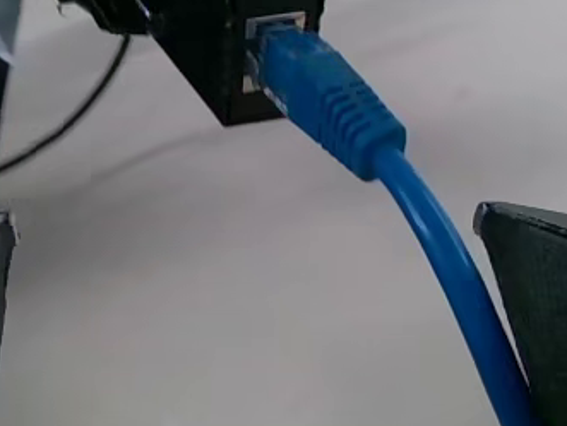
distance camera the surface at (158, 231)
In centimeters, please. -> 29.2
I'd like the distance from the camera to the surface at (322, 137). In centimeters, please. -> 11.3
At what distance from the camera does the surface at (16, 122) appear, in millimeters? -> 366
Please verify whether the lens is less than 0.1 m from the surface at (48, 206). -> no
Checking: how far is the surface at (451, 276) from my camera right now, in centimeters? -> 9.4
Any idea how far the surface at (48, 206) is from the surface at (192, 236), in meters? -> 0.083
